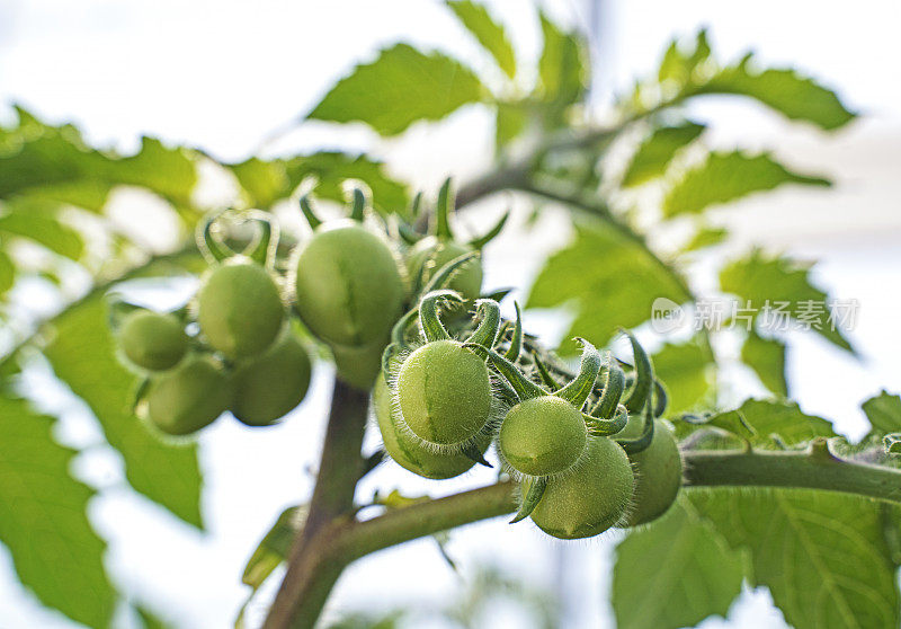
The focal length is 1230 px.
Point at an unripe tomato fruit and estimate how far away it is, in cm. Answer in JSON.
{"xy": [348, 285], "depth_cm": 25.5}
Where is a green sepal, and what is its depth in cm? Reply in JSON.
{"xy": [640, 377], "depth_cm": 23.1}
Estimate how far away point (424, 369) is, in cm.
21.6
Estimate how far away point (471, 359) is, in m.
0.217
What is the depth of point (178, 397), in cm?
28.5
